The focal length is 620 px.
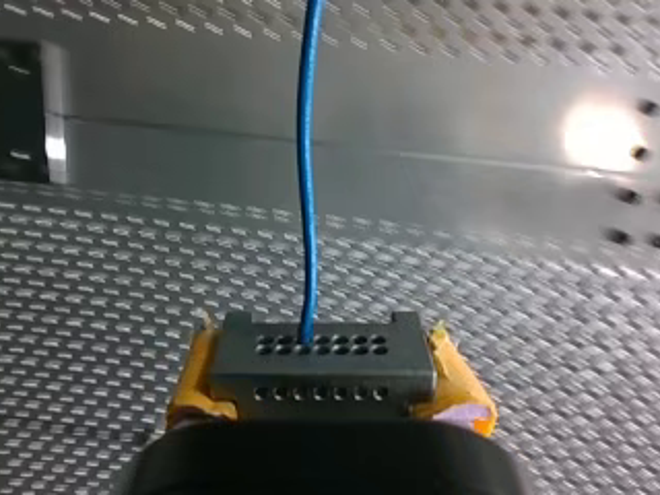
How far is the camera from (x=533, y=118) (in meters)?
0.440

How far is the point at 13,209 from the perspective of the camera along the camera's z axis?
0.472 m

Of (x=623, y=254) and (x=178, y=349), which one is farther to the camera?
(x=178, y=349)

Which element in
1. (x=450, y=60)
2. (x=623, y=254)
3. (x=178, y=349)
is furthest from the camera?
(x=178, y=349)

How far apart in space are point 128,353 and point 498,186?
1.043ft

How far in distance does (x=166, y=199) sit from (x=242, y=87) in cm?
10.1

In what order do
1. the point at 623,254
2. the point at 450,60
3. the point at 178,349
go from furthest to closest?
1. the point at 178,349
2. the point at 623,254
3. the point at 450,60

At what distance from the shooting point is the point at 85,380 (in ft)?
1.673

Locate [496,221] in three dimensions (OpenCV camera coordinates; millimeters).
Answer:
(122, -19, 460)

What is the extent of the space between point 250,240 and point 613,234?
0.267 metres

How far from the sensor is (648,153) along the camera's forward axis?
0.444 meters

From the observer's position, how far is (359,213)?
0.463 meters

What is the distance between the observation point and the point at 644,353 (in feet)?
1.584

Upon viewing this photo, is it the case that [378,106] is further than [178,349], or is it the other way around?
[178,349]

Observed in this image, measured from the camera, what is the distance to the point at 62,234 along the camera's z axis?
476 millimetres

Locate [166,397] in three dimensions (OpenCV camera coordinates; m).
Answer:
(-0.137, 0.125, 0.511)

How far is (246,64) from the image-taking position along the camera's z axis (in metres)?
0.437

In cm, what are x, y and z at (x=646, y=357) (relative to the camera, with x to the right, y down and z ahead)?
(24.3, 8.5, 48.4)

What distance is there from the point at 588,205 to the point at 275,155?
0.229 meters

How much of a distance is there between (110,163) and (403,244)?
0.743 ft

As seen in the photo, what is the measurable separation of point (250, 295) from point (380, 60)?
199 millimetres

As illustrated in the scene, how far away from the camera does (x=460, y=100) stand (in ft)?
1.438

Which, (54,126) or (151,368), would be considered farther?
(151,368)
